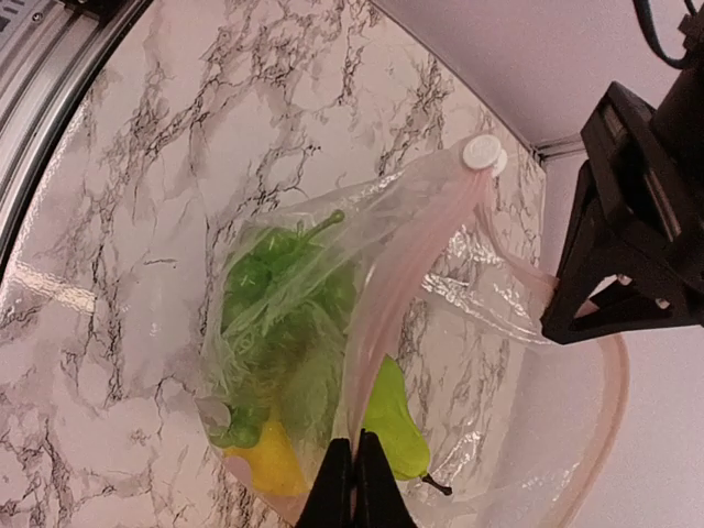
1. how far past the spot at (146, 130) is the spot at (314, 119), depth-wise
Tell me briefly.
Depth difference is 9.7 cm.
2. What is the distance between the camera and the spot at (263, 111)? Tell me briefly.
About 34.3 cm from the camera.
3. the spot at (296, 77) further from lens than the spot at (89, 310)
Yes.
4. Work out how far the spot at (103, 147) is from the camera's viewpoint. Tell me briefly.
About 25.8 cm.
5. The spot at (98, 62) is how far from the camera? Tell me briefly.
About 25.1 cm from the camera.
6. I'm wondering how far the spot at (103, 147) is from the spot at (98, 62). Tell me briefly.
approx 8.3 cm
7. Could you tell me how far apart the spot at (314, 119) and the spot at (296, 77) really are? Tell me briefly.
Somewhere around 5.0 cm.
